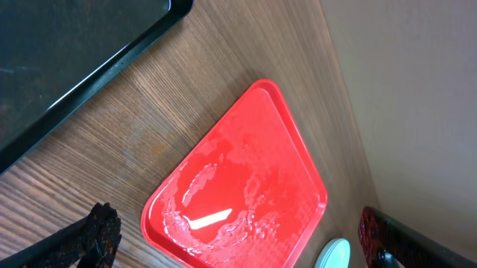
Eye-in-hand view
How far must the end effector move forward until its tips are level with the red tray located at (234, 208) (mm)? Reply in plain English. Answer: Something like 238 millimeters.
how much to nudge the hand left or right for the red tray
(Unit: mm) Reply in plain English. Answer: Best guess: 7 millimeters left.
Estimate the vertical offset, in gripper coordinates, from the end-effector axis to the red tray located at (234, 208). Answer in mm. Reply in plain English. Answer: Move 217 millimeters down.
